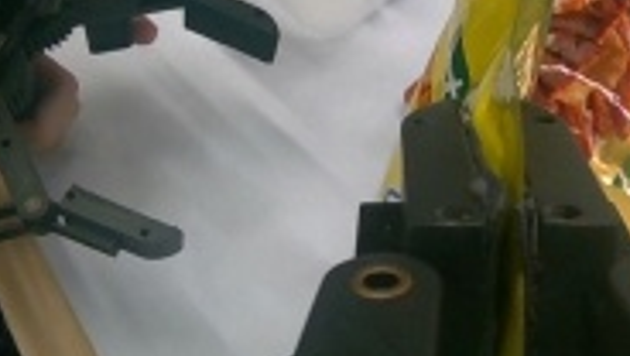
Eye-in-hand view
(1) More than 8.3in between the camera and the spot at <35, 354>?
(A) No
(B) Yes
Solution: (B)
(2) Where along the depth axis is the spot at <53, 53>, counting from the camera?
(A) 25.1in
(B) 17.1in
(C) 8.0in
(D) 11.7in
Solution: (B)
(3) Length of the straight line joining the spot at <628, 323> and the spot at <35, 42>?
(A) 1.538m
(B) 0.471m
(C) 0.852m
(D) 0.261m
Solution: (D)
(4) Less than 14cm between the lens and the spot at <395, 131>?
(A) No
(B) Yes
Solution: (A)
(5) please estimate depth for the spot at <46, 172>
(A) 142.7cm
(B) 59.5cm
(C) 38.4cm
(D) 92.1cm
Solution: (C)
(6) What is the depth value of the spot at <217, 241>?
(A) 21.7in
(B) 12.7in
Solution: (B)
